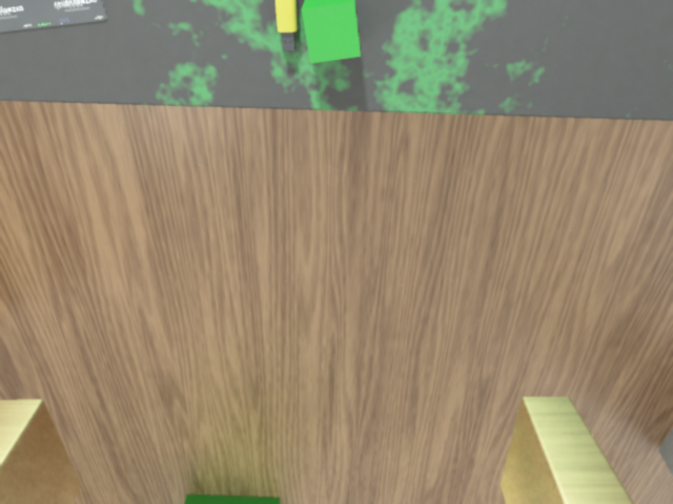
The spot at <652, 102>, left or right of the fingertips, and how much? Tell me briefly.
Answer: 23.2 centimetres right or so.
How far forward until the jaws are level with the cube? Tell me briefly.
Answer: The cube: 28.7 centimetres.
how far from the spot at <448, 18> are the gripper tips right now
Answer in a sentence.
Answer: That's about 32.8 centimetres.
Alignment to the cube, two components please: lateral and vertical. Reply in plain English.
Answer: 0.3 centimetres right and 2.2 centimetres up in the gripper's own frame.
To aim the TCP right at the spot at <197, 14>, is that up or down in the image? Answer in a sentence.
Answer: Move up in the image.
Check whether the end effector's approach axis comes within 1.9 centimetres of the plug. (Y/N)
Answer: N
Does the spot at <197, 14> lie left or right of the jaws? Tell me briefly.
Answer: Left.
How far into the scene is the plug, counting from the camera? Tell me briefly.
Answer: About 33.7 centimetres.
